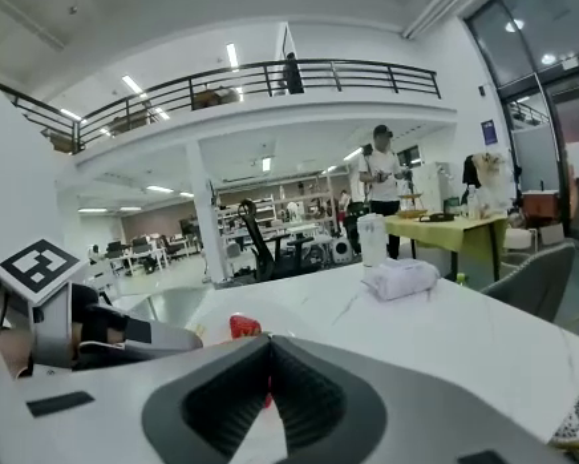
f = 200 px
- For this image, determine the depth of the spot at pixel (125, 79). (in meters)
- The camera is 3.848 meters from the spot at pixel (125, 79).
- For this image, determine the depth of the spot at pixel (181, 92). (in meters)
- The camera is 3.114 meters from the spot at pixel (181, 92).
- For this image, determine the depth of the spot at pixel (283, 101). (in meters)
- The camera is 2.916 meters from the spot at pixel (283, 101).
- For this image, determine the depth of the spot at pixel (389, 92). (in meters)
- The camera is 3.155 meters from the spot at pixel (389, 92).
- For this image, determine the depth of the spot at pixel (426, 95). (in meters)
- The camera is 3.584 meters from the spot at pixel (426, 95).
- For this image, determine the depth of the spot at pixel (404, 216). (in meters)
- The camera is 1.907 meters from the spot at pixel (404, 216).
